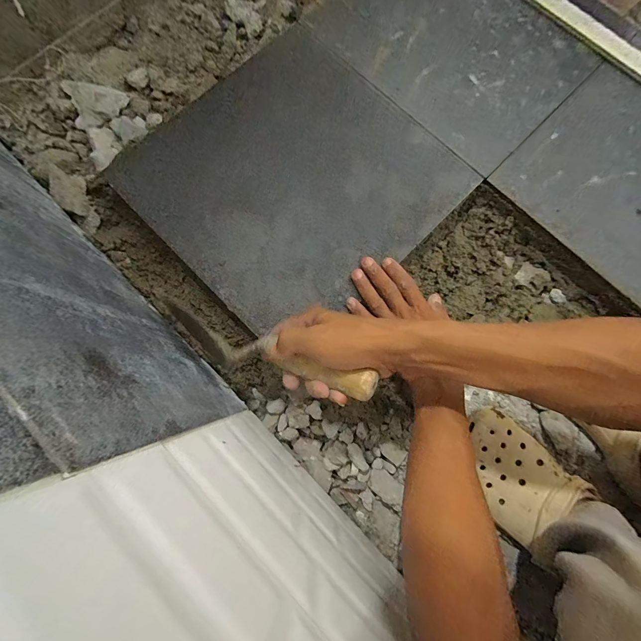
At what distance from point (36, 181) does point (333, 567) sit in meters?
0.670

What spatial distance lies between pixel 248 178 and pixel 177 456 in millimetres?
395

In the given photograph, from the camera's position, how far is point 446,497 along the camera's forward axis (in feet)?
0.863

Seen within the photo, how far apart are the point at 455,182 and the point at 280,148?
26.5 cm

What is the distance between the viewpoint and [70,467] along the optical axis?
12.6cm

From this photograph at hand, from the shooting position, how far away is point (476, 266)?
0.488 meters

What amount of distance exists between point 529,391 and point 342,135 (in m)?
0.431

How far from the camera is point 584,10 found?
52.1cm

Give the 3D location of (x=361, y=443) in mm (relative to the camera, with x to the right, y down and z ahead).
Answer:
(57, 173, 448)

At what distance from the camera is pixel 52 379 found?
0.517 feet

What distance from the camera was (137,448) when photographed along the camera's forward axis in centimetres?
17.0

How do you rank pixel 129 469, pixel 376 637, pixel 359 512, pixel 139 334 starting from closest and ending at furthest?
pixel 129 469 < pixel 376 637 < pixel 139 334 < pixel 359 512

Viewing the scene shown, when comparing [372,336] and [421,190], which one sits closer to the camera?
[372,336]

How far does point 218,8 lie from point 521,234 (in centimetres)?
69.9

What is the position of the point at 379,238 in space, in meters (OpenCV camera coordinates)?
(0.084, -0.115, 0.449)

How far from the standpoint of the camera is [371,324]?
283 mm

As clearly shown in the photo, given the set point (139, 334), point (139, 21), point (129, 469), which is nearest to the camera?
point (129, 469)

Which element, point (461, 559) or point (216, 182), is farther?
point (216, 182)

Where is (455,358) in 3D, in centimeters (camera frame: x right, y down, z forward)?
(11.6, 3.3, 27.6)

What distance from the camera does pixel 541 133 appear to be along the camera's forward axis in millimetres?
493

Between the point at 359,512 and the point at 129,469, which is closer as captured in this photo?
the point at 129,469

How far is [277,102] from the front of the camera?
0.496 meters

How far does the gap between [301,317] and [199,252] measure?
19.9 cm
